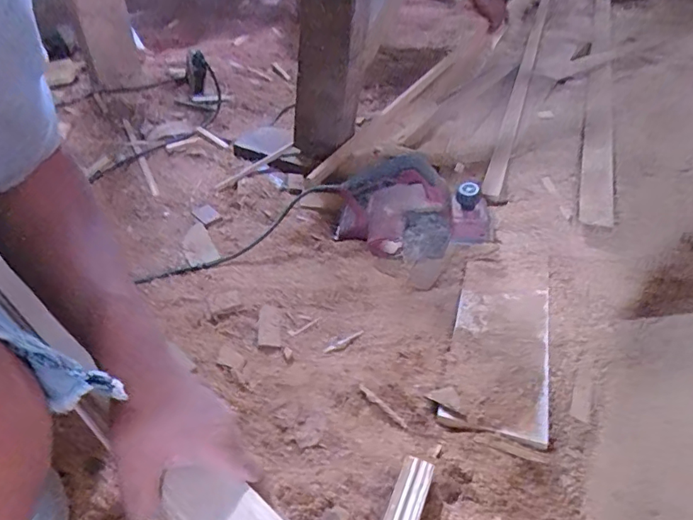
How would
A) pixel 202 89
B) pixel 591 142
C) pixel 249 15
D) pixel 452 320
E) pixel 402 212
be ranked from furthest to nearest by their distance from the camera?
pixel 249 15 → pixel 202 89 → pixel 591 142 → pixel 402 212 → pixel 452 320

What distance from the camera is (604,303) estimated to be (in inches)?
30.31

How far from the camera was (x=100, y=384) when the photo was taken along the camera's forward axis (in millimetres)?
289

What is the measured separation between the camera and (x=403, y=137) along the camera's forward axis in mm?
1208

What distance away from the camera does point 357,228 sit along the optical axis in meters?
0.879

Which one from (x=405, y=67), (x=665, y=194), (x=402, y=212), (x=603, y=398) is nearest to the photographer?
(x=603, y=398)

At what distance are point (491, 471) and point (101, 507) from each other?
0.418 m

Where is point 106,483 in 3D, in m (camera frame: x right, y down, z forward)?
(-0.254, 0.236, 0.518)

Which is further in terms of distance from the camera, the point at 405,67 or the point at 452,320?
the point at 405,67

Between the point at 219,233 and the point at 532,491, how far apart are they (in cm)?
64.3

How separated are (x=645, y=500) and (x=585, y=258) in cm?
45.4

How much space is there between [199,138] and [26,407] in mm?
1026

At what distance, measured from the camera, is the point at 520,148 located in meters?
1.213

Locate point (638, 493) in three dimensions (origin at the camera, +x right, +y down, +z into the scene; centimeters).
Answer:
(30.4, 24.3, 50.9)

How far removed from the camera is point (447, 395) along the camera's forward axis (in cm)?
61.6

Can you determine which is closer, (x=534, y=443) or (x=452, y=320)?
(x=534, y=443)

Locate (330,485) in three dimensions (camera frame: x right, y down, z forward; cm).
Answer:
(-1.7, 23.5, 51.1)

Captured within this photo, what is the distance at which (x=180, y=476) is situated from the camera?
14.82 inches

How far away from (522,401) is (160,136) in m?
0.997

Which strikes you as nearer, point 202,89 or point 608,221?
point 608,221

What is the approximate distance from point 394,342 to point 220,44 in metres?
1.539

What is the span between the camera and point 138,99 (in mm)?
1312

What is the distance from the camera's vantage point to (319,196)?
0.935 metres
